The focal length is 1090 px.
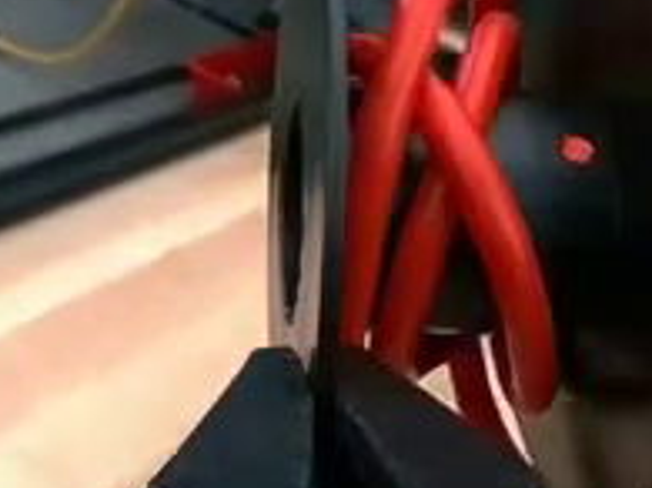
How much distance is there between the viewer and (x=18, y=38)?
272.8 centimetres

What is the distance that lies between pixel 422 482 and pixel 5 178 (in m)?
0.449

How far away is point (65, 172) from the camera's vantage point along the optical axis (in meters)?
0.521

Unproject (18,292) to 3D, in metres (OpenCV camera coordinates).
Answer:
(-0.133, 0.021, 0.452)

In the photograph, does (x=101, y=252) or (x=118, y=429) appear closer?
(x=118, y=429)

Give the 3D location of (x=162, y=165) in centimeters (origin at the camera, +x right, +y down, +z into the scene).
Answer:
(-9.1, -4.3, 58.7)

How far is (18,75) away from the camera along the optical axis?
255.3 centimetres

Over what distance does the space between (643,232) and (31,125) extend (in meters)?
2.356

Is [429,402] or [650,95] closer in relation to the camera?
[429,402]

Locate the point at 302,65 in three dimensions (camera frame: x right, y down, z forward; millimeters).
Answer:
(-3, -20, 120)

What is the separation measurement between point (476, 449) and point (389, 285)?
3.5 centimetres

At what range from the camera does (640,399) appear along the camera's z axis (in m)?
0.117

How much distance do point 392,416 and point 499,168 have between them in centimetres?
3.7

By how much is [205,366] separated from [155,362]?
2.2cm

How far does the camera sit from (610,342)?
0.122 m

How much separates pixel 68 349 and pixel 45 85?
222.9 centimetres

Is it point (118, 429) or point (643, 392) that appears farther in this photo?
point (118, 429)

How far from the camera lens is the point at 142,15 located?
3.140 metres

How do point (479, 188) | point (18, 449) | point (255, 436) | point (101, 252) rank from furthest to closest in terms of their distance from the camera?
point (101, 252) > point (18, 449) > point (479, 188) > point (255, 436)

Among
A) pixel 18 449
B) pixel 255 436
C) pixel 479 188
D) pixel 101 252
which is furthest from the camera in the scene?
pixel 101 252

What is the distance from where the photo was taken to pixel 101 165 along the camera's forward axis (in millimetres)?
542

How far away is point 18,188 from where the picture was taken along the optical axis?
0.493m

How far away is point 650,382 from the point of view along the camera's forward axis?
0.117m
